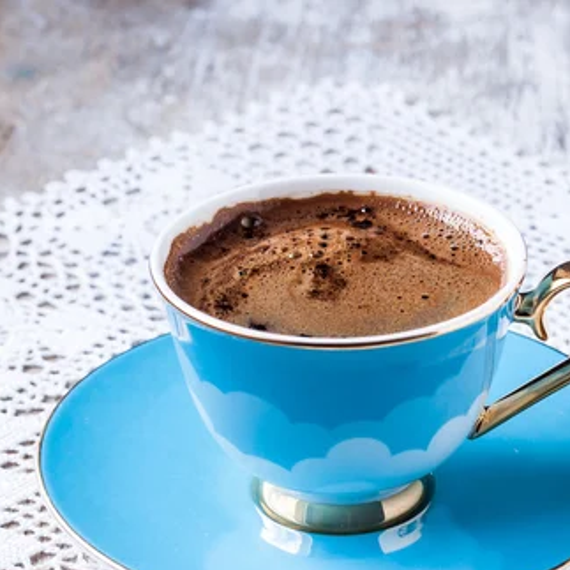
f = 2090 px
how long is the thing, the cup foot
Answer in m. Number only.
0.038
